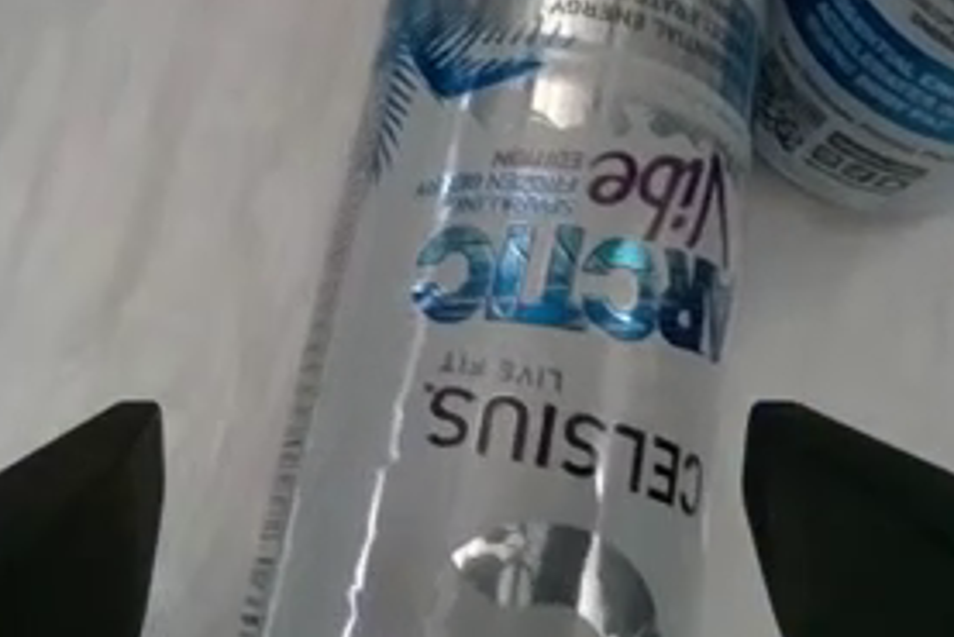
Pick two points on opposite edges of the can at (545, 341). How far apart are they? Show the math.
True span: about 5.0 cm
Edge pixels: (321, 288), (713, 381)
Apparent span = sqrt((713 - 321)^2 + (381 - 288)^2) = 403 px
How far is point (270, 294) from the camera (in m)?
0.19
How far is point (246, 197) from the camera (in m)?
0.19
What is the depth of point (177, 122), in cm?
19.7
